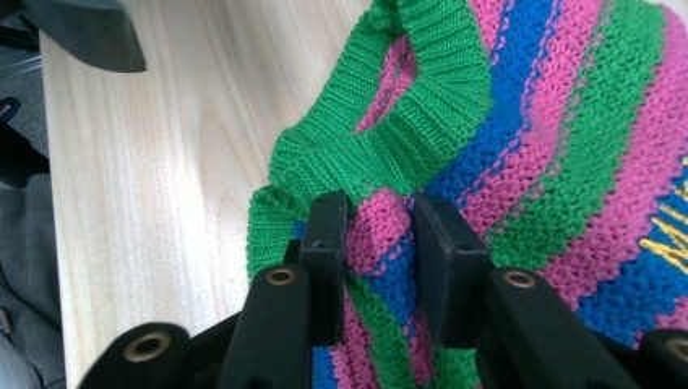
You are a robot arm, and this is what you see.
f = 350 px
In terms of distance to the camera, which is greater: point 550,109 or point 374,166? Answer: point 550,109
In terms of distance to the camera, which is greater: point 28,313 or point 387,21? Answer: point 28,313
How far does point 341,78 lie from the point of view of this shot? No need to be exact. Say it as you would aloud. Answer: thirteen centimetres
